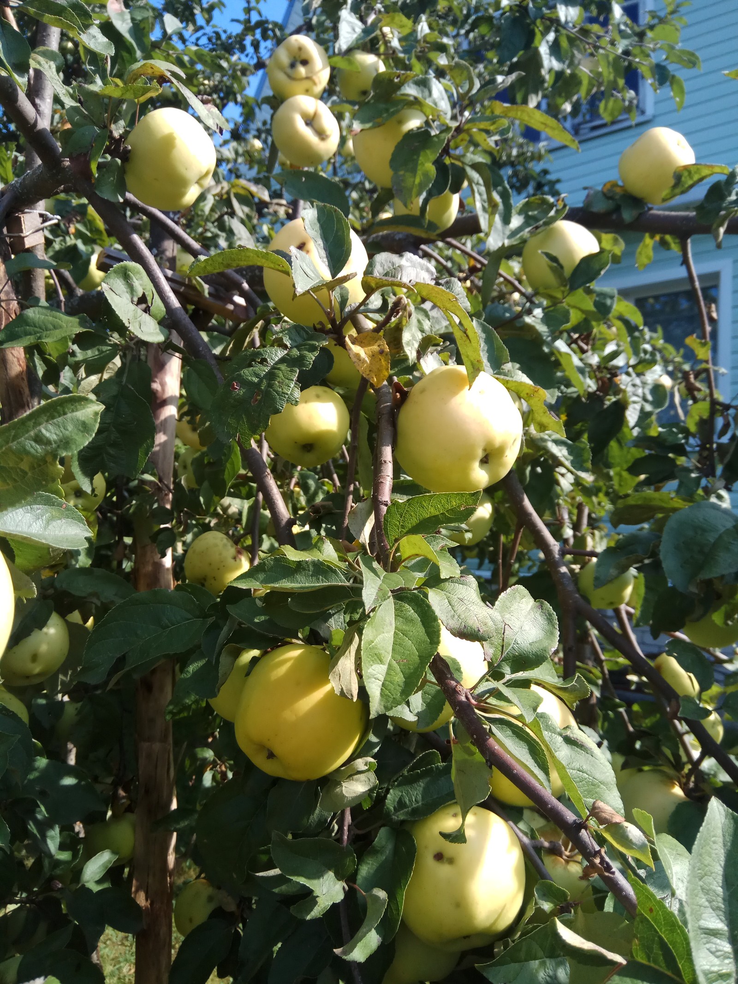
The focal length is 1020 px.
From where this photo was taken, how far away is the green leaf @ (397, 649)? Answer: 18.8 inches
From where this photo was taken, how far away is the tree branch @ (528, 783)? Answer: 18.8 inches
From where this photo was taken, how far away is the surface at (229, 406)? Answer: 23.0 inches
